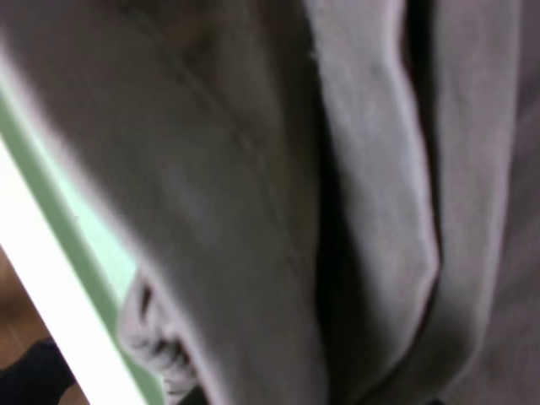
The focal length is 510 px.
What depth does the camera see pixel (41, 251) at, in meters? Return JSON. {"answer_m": 0.260}
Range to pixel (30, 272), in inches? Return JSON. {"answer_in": 10.4}
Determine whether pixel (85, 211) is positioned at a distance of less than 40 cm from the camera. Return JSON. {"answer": true}
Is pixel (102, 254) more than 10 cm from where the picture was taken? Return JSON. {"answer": true}
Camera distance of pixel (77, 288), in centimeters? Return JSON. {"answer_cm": 26.2}
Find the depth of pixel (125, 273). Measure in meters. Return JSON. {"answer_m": 0.256}
